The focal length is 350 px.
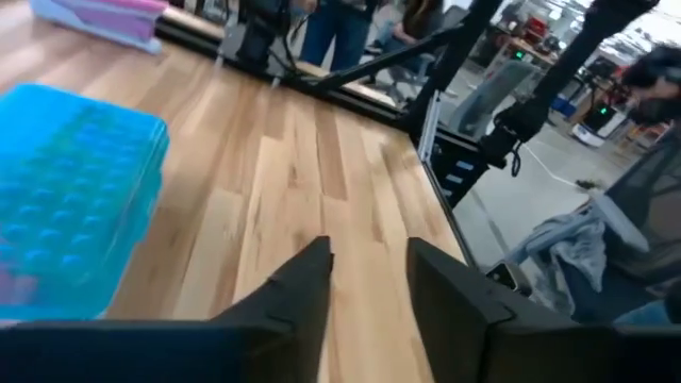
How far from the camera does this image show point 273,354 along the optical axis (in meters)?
0.045

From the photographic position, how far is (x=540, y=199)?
308.7 centimetres

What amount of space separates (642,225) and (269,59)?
147.1 cm

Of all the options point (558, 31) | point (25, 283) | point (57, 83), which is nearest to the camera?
point (25, 283)

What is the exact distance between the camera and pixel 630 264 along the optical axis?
122.2 cm

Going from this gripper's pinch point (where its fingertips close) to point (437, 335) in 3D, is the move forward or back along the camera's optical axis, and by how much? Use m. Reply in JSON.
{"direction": "back", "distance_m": 0.028}

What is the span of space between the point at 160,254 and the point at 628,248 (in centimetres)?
151.1

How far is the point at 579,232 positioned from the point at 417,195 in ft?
3.435

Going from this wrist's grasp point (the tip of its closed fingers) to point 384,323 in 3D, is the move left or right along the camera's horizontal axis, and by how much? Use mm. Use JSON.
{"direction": "right", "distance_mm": 32}

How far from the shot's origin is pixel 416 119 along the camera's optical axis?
738mm

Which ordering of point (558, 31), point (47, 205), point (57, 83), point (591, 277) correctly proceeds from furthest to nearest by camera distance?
point (558, 31)
point (591, 277)
point (57, 83)
point (47, 205)

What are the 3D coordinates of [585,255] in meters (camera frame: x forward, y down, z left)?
(1.264, 0.228, -0.900)

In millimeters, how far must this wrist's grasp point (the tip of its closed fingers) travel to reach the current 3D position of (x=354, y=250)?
303

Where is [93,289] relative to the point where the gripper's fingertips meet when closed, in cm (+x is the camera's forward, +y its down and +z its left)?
(10.1, 4.0, 16.4)

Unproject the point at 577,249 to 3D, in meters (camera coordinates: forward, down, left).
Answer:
(1.290, 0.208, -0.886)

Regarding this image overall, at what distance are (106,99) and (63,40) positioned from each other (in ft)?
0.487

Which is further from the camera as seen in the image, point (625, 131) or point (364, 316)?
point (625, 131)

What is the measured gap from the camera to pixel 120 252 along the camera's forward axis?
240mm

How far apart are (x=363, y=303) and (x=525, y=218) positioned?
271.7 cm

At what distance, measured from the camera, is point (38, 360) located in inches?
1.35

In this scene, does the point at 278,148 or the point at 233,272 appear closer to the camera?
the point at 233,272

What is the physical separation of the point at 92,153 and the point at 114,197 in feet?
0.168

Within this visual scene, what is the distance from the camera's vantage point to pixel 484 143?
0.818 meters

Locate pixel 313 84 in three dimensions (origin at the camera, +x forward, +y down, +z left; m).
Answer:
(0.680, -0.217, 0.058)

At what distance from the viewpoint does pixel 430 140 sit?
0.699m

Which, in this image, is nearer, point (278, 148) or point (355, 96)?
point (278, 148)

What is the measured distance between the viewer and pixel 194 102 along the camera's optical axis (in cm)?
49.4
